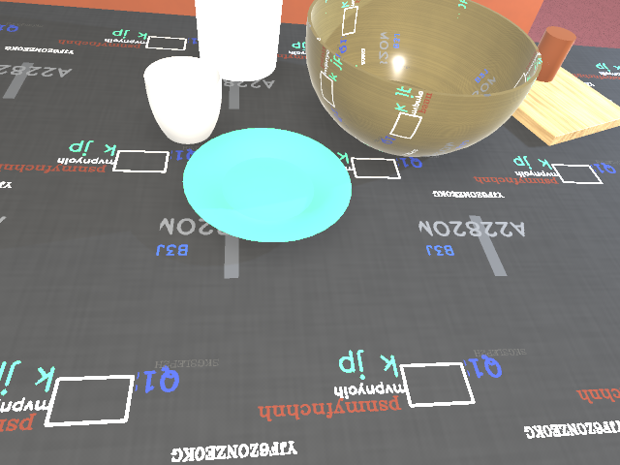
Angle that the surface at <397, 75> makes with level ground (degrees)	44
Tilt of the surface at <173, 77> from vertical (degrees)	5
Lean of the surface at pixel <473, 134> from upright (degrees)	16
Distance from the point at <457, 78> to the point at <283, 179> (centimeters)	27.1
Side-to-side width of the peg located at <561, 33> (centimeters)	3.7
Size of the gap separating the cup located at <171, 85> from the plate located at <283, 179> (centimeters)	1.2
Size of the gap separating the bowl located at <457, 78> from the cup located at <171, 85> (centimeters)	8.5
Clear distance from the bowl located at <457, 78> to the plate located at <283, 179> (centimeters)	2.8
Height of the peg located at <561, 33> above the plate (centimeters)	5.7
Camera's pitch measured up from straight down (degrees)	42
